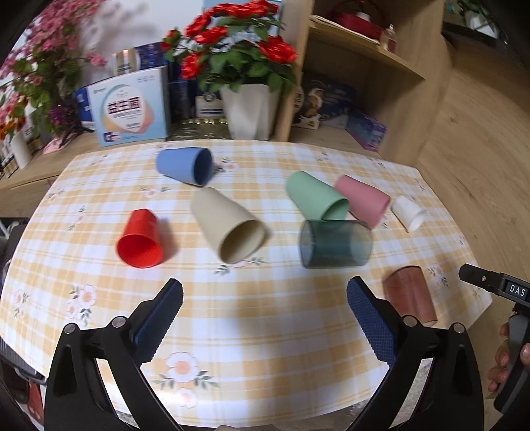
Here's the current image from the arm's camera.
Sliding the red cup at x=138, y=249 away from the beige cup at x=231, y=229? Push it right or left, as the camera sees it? left
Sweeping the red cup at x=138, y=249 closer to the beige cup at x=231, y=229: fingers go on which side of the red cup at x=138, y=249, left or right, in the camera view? left
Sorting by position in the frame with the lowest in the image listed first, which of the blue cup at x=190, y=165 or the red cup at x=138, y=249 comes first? the red cup
